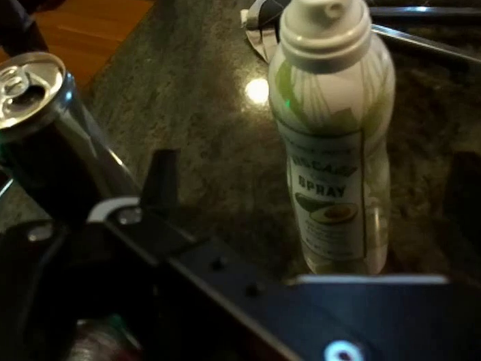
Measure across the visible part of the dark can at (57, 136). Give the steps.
Real span ≈ 5.3 cm
Edge pixels: (3, 168), (91, 116)
Apparent span = √((91 − 3)² + (168 − 116)²) = 102 px
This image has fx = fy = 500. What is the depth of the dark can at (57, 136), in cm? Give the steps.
Distance from the camera = focal length × real span / apparent span = 500 × 5.3 / 102 = 26.0 cm
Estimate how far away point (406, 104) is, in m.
0.397
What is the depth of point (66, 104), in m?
0.260
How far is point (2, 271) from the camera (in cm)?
9.7
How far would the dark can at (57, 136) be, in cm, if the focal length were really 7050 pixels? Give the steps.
Distance from the camera = focal length × real span / apparent span = 7050 × 5.3 / 102 = 366.3 cm
